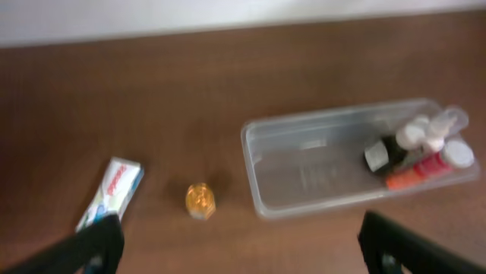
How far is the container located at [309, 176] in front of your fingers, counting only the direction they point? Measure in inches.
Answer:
11.2 inches in the pointing direction.
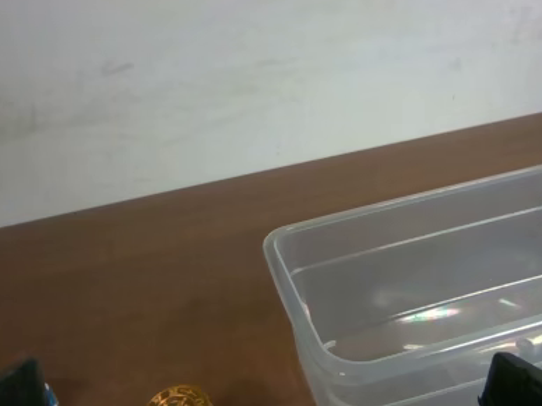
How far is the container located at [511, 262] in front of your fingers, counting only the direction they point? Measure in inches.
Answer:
9.1 inches in the pointing direction.
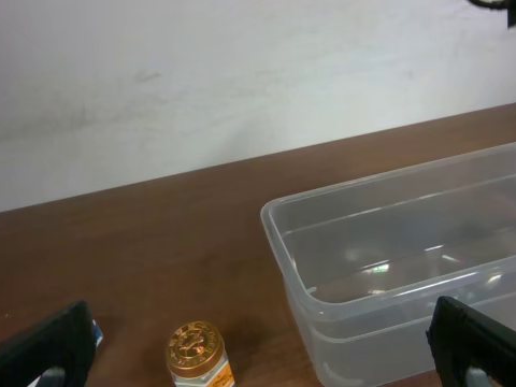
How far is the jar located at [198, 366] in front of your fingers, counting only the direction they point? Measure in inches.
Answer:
3.3 inches in the pointing direction.
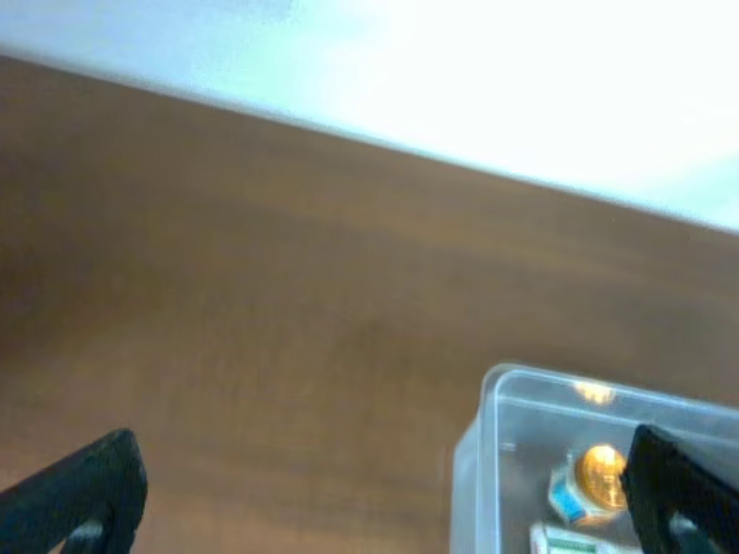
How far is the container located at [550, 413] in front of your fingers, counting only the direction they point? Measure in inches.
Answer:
7.7 inches in the pointing direction.
